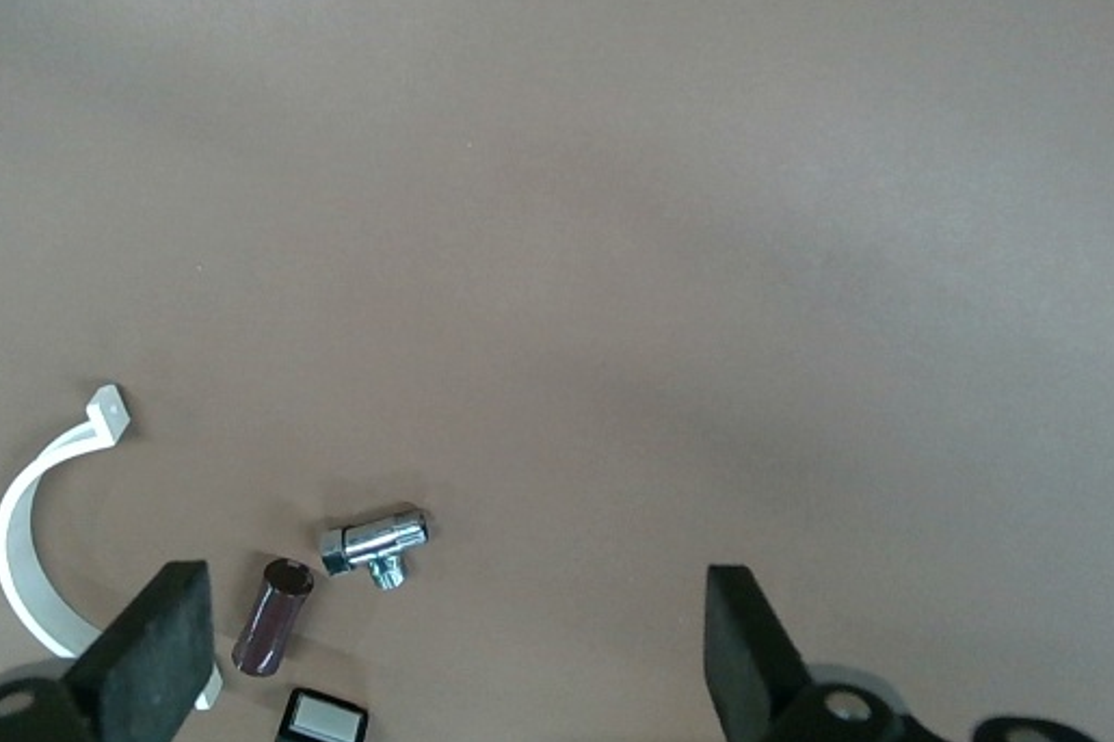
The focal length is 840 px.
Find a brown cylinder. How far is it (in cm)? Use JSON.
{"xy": [271, 617], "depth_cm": 46.4}
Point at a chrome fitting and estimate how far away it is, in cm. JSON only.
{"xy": [377, 541], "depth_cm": 46.1}
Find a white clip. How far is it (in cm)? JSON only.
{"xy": [16, 550], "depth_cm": 46.5}
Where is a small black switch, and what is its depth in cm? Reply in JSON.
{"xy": [321, 727], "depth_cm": 49.1}
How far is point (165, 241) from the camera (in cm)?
43.0
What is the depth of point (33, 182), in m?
0.421
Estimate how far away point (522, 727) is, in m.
0.520
